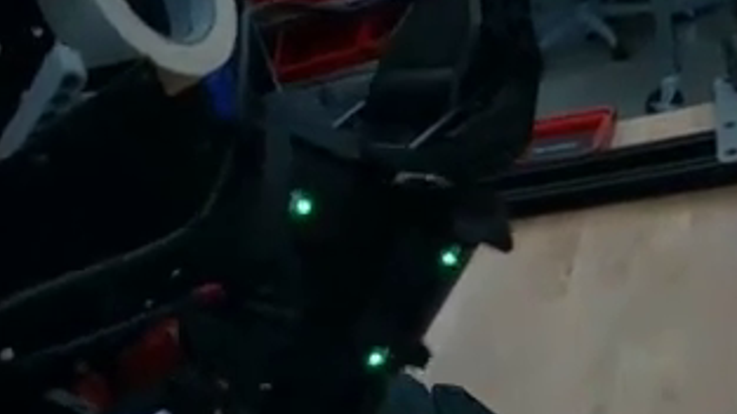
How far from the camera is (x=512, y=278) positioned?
2.047 ft

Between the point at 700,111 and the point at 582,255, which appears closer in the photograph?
the point at 582,255

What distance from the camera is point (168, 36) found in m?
0.439

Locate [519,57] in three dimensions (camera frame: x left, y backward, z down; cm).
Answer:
(-6.9, -35.9, -6.8)

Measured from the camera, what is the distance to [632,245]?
605mm

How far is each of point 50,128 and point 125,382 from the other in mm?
176

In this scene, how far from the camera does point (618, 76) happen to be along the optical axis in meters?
3.067

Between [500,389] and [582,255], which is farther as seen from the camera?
[582,255]

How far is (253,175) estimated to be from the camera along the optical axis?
308 mm

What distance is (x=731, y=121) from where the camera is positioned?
0.670 metres

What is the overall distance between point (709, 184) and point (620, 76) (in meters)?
2.558

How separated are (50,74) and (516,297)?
0.405m

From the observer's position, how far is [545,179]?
0.730m

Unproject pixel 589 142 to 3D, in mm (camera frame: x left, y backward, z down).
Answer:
(-221, -777, -63)

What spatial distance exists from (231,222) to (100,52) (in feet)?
0.454

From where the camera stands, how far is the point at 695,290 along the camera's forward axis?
52.7 centimetres

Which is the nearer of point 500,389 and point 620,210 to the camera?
point 500,389

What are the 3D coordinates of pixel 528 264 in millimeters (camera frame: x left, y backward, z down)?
(-132, -634, 49)

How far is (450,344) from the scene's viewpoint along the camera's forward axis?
0.570 meters

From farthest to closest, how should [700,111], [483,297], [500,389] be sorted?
[700,111] → [483,297] → [500,389]

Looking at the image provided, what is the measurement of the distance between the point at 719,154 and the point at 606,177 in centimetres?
9.3

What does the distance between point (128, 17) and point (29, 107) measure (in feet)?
0.375

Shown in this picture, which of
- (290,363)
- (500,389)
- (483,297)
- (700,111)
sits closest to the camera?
(290,363)
